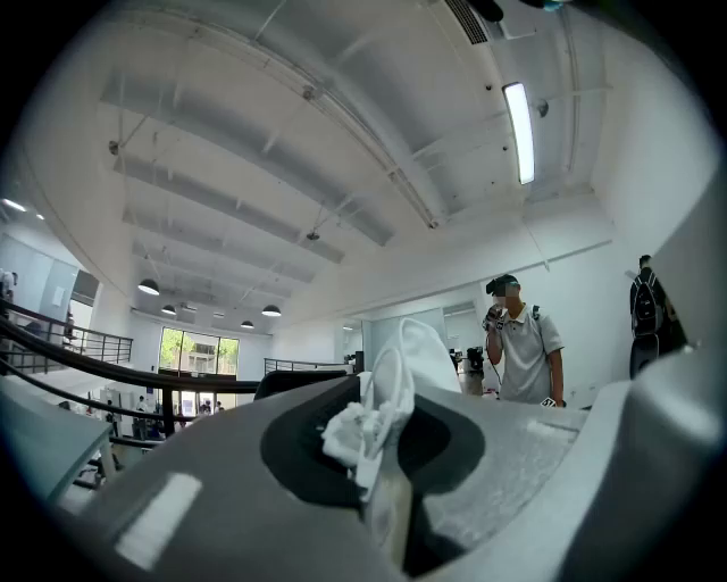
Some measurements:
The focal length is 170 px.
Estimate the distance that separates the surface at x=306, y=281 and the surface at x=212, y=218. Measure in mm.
3038 millimeters
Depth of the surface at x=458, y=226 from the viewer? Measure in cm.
274.4 centimeters
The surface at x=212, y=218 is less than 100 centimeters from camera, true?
no
